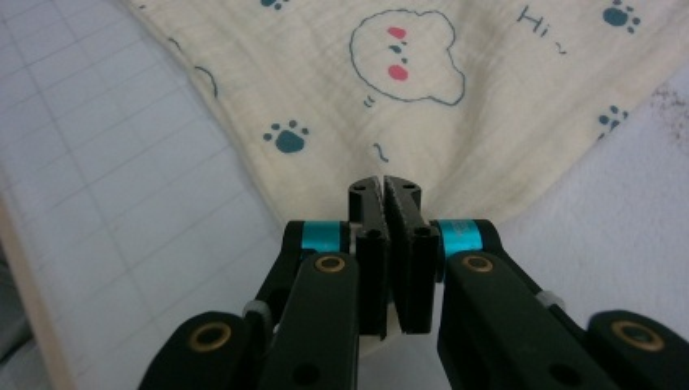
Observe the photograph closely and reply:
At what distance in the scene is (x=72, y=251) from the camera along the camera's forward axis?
128 mm

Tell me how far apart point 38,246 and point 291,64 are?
0.12 m

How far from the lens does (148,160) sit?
0.14 metres

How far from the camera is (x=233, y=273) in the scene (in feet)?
0.41

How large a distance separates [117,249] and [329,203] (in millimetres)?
80

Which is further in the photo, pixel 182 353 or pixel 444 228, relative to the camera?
pixel 444 228

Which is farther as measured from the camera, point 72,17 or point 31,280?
point 72,17

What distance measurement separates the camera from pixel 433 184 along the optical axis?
13.1cm

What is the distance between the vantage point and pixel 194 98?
158 millimetres

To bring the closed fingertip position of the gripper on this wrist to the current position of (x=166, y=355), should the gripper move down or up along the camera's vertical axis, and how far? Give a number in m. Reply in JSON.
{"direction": "down", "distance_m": 0.017}

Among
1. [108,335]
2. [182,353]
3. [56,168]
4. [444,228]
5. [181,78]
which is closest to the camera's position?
[182,353]

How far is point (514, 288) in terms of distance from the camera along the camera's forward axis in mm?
62

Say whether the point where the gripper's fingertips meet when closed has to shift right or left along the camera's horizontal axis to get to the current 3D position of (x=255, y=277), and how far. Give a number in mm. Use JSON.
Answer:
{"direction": "left", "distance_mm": 40}

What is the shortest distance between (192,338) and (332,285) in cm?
2.4

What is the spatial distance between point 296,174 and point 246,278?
4.5 cm

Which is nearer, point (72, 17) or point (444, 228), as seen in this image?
point (444, 228)

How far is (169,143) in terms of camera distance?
14.9 centimetres

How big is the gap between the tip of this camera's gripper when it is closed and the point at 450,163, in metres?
0.05

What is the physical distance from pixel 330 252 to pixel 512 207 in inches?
3.36

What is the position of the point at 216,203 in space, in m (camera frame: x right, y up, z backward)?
(-0.049, -0.004, -0.136)

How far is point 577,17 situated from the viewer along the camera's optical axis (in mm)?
161

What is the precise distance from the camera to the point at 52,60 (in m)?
0.17

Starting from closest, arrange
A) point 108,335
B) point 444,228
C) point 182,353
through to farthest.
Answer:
point 182,353
point 444,228
point 108,335

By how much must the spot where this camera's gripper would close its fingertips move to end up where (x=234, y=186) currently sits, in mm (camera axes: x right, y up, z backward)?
(-52, 10, -27)

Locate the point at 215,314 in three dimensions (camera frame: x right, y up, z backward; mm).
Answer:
(-21, -20, -58)

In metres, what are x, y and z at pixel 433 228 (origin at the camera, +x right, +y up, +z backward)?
(0.020, -0.008, -0.079)

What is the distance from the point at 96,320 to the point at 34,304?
23 millimetres
